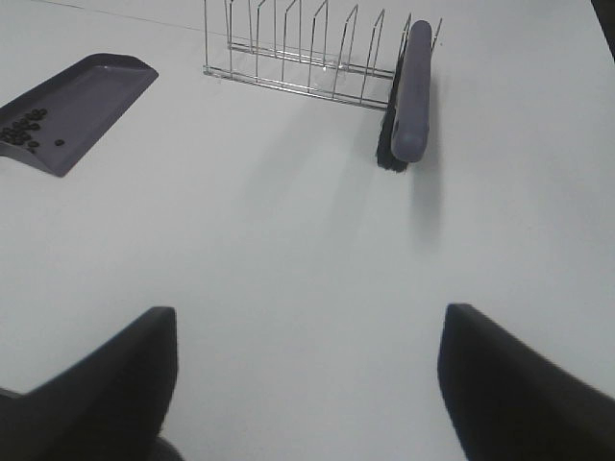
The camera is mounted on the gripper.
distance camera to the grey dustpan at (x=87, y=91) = 24.9 inches
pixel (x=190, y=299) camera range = 16.8 inches
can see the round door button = no
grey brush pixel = (x=412, y=91)
